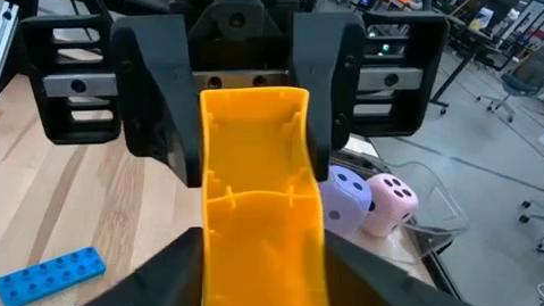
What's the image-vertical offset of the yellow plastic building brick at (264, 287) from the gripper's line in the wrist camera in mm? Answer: down 4
